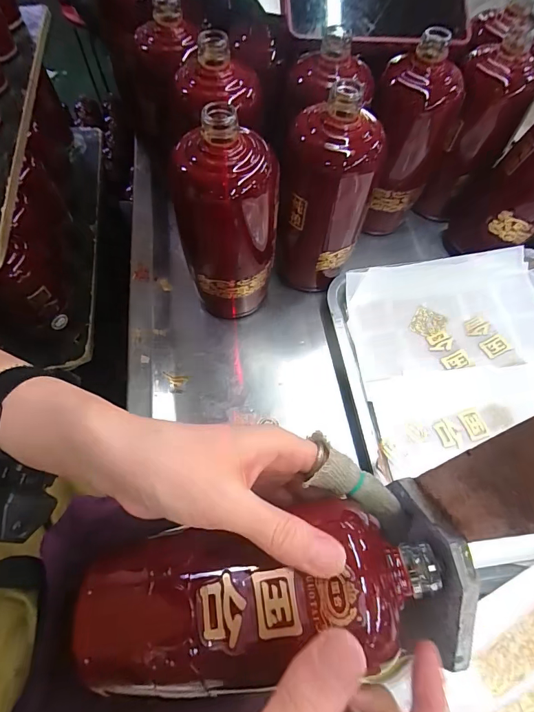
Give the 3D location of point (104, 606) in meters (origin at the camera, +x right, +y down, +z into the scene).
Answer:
(-0.091, 0.141, 0.219)

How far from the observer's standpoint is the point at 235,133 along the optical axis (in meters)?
0.272

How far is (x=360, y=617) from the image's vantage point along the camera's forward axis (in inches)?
6.83

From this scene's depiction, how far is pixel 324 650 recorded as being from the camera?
146 millimetres

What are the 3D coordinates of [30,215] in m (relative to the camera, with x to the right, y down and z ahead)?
(-0.337, -0.200, 0.557)

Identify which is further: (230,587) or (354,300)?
(354,300)

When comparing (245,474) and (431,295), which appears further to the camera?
(431,295)

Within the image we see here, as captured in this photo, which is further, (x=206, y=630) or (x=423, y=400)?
(x=423, y=400)

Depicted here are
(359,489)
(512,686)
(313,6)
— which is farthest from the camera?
(313,6)

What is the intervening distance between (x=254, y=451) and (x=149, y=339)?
0.227 m

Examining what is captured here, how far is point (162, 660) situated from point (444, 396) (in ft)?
0.995

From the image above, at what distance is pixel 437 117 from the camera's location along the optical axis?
37.3 cm

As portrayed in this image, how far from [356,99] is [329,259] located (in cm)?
13.4

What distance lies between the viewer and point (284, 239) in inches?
15.77

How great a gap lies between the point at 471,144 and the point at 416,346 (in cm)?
24.9

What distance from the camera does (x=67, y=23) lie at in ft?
4.217

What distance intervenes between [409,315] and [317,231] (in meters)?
0.134

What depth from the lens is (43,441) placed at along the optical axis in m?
0.219

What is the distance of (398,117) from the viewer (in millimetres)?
384

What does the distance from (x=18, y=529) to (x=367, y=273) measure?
0.374 m

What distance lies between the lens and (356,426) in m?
0.347

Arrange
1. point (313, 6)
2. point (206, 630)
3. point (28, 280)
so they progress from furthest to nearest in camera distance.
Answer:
point (28, 280)
point (313, 6)
point (206, 630)

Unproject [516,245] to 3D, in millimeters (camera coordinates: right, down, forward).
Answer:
(270, -120, 423)
